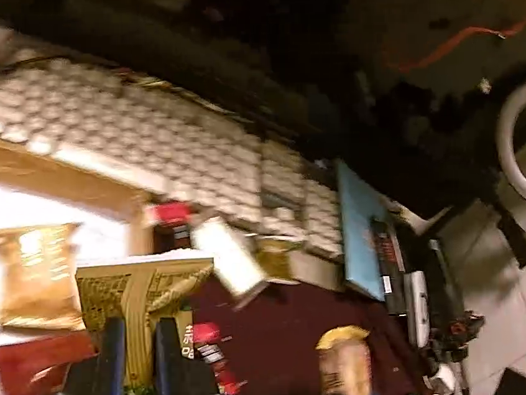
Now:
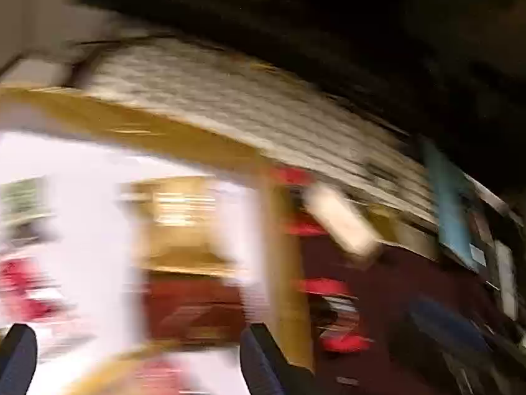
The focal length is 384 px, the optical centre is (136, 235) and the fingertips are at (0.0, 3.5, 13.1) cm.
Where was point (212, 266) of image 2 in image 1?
[73, 319]
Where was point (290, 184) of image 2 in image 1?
[175, 221]
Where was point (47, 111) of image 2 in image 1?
out of view
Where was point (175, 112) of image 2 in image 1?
[56, 146]
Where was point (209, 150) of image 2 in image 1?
[86, 188]
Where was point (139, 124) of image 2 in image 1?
[13, 163]
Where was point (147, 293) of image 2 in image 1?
[1, 350]
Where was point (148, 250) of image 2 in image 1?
[10, 302]
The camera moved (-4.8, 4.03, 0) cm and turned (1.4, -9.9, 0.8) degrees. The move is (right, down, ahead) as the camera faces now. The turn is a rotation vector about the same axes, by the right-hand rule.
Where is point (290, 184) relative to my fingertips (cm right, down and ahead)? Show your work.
Same point in image 1: (175, 221)
Lens distortion: too large to triangulate
Estimated depth: about 32.6 cm
Right of the camera: about 13.9 cm
Down from the camera: about -4.6 cm
Offset = (right, down, depth) - fingertips = (13.9, -4.6, 32.6) - (0.0, 3.5, 13.1) = (13.9, -8.1, 19.5) cm
Between the fingers? no
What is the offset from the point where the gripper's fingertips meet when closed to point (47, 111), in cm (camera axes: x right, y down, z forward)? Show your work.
Same point in image 1: out of view, so can't triangulate
Estimated depth: about 29.2 cm
Right of the camera: about -7.2 cm
Down from the camera: about -10.0 cm
Offset = (right, down, depth) - fingertips = (-7.2, -10.0, 29.2) - (0.0, 3.5, 13.1) = (-7.2, -13.5, 16.1) cm
Between the fingers? no
